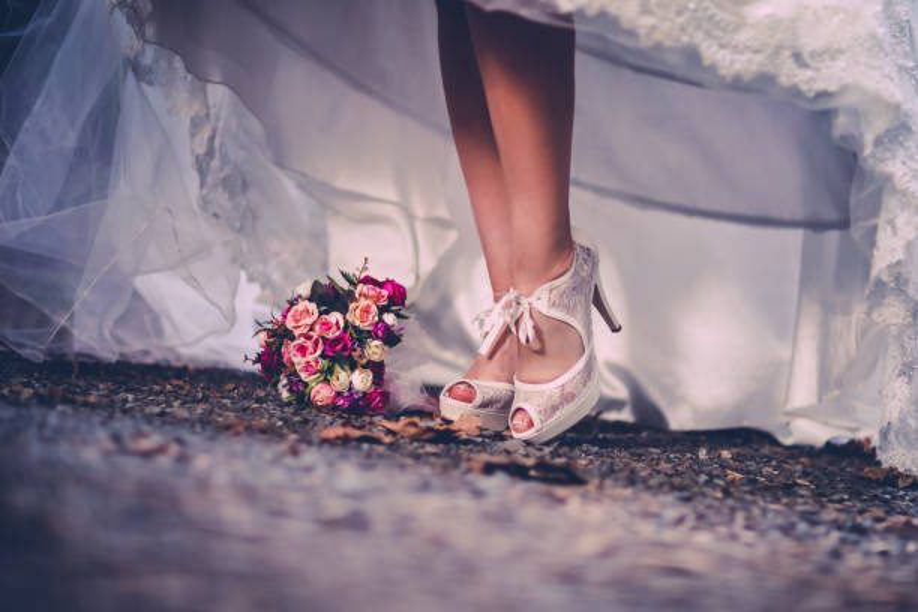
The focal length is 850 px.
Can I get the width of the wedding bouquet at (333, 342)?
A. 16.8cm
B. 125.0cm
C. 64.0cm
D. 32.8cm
A
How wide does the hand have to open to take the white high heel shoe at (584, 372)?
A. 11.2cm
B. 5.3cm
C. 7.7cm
C
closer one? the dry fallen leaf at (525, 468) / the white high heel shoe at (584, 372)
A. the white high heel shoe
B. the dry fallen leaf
B
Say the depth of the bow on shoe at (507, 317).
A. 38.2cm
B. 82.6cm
B
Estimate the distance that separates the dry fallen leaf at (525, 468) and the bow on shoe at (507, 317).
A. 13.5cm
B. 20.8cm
B
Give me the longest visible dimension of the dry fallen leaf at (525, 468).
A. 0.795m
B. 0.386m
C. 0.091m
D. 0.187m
C
